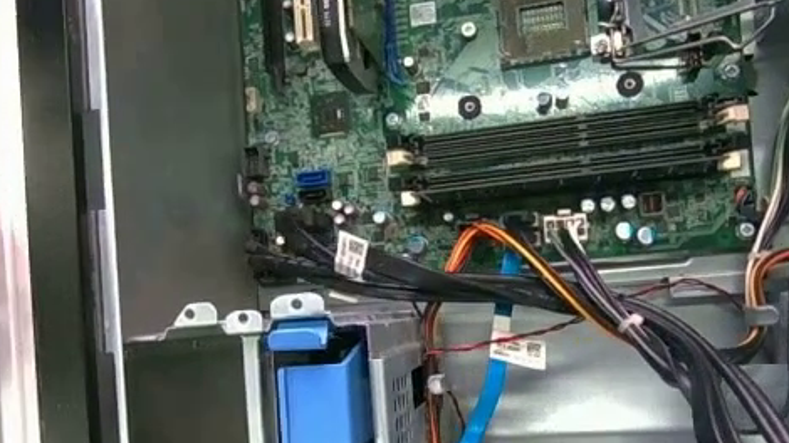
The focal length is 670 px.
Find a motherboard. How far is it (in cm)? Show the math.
Position in the image: (514, 52)
Edges: (245, 72), (751, 72)
Span in the image = 751 - 245 = 506 px
Actual span ~ 24.8 cm
Depth = focal length * actual span / span in the image = 670 * 24.8 / 506 = 32.8 cm
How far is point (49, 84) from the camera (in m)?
0.206
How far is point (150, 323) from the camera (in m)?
0.231
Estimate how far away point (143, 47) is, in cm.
24.3
